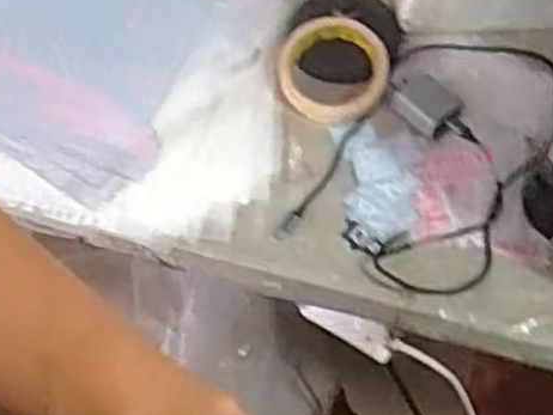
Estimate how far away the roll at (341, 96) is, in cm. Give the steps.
Edges: (275, 71), (390, 71)
Real span ~ 10.4 cm
Apparent span = 390 - 275 = 115 px
Focal length ~ 810 px
Depth = focal length * real span / apparent span = 810 * 10.4 / 115 = 73.3 cm
